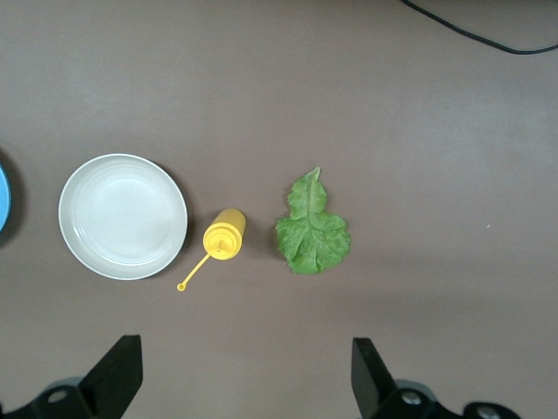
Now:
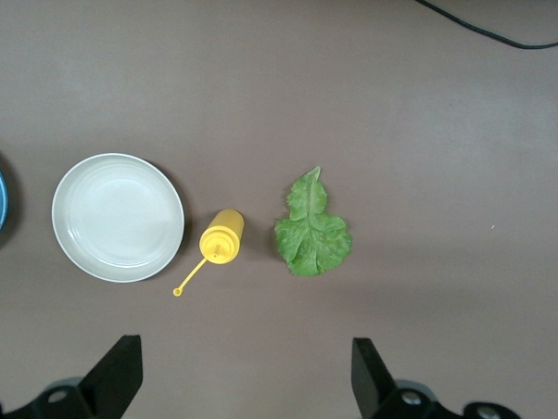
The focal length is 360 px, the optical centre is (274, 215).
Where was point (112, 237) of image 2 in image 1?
[117, 236]
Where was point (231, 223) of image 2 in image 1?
[233, 221]
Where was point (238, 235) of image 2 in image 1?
[240, 232]
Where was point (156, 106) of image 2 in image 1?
[160, 108]
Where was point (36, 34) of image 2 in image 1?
[46, 39]
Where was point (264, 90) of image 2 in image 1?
[266, 93]
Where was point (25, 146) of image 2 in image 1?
[33, 146]
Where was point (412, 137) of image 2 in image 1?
[409, 139]
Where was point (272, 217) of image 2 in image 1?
[273, 216]
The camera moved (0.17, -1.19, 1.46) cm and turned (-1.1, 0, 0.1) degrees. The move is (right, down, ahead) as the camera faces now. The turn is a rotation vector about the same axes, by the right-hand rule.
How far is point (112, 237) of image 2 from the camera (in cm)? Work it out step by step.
Match in image 1: (117, 236)
Lens distortion: small
Corrected for the turn = (117, 236) rotated by (1.1, 0, -0.1) degrees = (117, 229)
Disparity in y = 229 - 237 = -8 px, too small to triangulate
Depth ≈ 56.4 cm
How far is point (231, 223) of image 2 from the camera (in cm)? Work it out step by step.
Match in image 1: (233, 221)
Lens distortion: small
Corrected for the turn = (233, 221) rotated by (1.1, 0, -0.1) degrees = (233, 214)
Disparity in y = 214 - 223 = -9 px, too small to triangulate
Depth ≈ 47.4 cm
